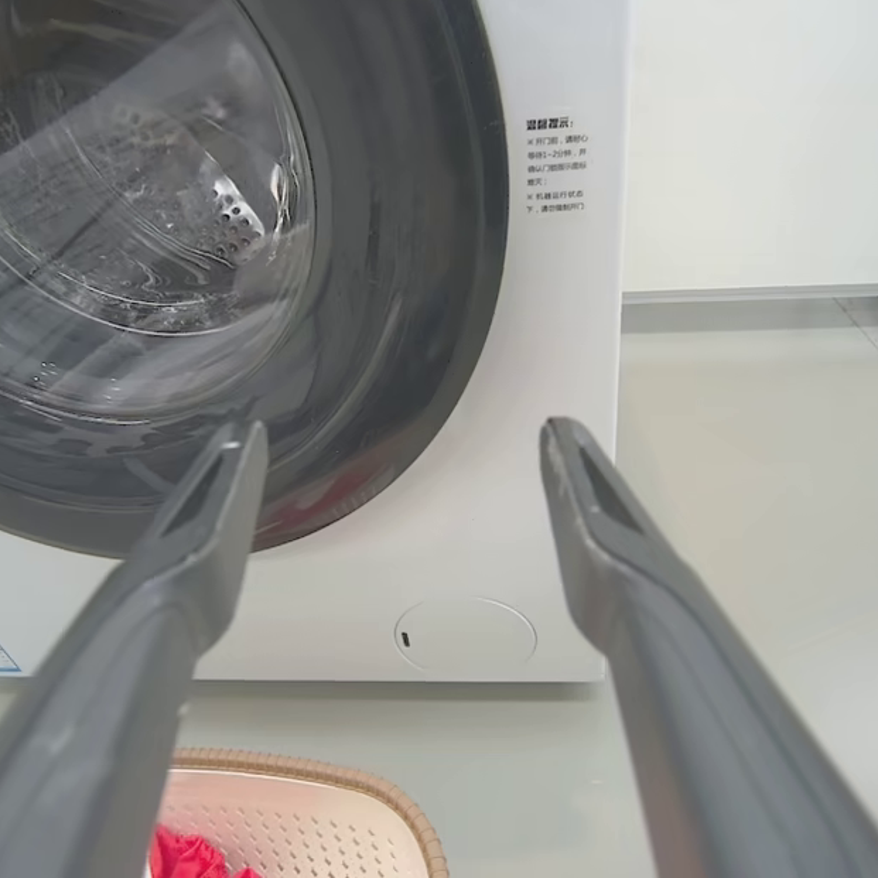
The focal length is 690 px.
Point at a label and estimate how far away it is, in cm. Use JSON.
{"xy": [560, 180], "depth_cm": 36.1}
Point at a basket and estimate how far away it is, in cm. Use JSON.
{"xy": [303, 819], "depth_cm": 45.6}
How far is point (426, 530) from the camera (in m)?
0.508
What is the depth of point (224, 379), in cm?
44.2
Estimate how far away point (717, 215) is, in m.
0.980
